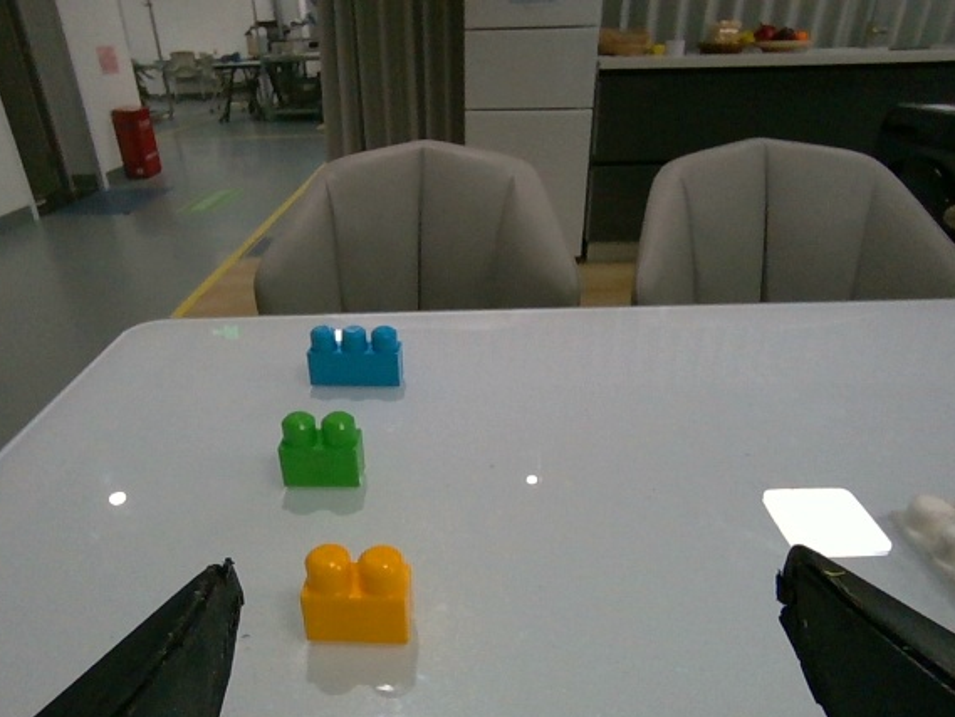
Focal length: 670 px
Estimate the yellow block at (356, 591)'s real width, not how big it looks in the image.
6.5 cm

Depth check: which is nearer the camera, the yellow block at (356, 591) or the blue brick at (356, 353)?
the yellow block

Which is farther out, the green brick at (321, 452) or the table at (615, 422)?
the table

